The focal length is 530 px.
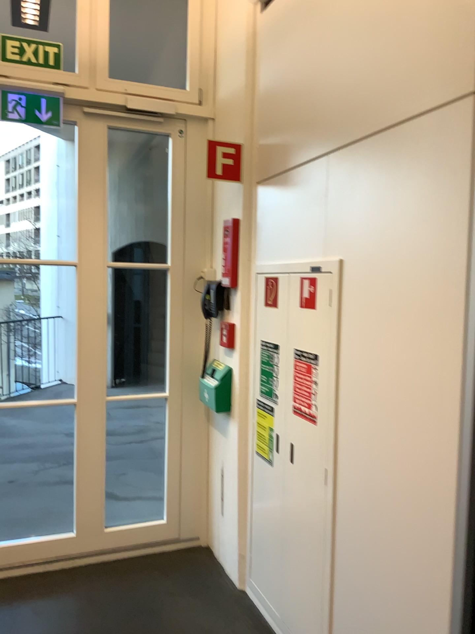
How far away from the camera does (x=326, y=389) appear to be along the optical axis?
2031 millimetres

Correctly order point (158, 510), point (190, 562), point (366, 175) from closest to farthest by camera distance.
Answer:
point (366, 175)
point (190, 562)
point (158, 510)

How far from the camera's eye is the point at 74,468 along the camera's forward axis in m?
3.06

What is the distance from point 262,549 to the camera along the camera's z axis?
8.48 ft

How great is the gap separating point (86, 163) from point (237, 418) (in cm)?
163

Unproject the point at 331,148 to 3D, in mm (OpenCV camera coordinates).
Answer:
(362, -614, 2008)

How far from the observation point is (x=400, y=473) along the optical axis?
1631 mm

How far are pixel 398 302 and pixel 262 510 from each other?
56.2 inches

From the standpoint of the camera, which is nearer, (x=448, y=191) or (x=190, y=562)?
(x=448, y=191)

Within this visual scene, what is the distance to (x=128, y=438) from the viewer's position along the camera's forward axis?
4.86 metres

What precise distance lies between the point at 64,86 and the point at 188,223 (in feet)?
3.23

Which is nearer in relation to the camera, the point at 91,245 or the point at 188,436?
the point at 91,245

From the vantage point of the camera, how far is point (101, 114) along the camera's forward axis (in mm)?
2939

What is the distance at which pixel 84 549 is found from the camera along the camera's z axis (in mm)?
3037

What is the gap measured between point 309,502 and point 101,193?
1.98 meters

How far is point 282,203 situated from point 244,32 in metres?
0.98

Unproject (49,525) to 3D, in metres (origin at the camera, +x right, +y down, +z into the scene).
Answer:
(-1.21, 1.39, 3.42)

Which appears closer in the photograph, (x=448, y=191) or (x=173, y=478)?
(x=448, y=191)

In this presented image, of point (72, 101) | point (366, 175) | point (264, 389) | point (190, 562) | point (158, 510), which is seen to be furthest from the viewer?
point (158, 510)

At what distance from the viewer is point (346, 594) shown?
1.90 meters

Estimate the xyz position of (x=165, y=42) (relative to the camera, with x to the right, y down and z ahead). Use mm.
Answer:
(-565, -2139, 4215)

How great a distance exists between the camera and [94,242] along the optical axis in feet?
9.75

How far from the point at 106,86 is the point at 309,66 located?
130 cm
